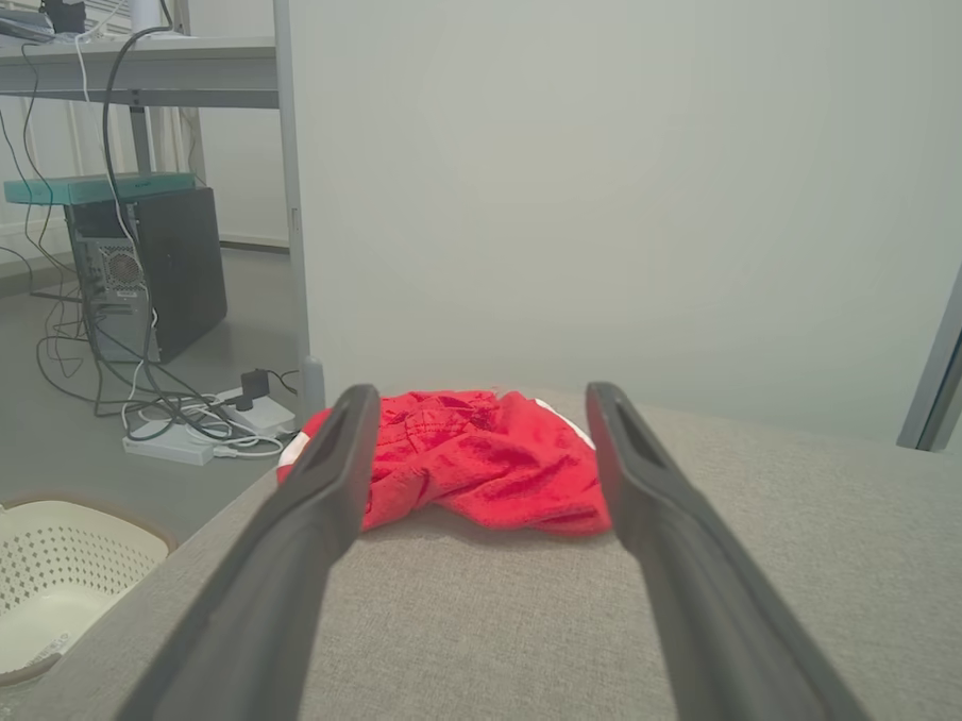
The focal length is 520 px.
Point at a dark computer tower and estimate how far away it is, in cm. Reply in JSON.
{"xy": [172, 219], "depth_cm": 152.9}
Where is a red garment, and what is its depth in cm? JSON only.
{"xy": [484, 456], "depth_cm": 33.2}
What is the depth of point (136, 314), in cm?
143.5
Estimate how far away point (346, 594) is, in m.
0.287
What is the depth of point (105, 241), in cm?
135.6
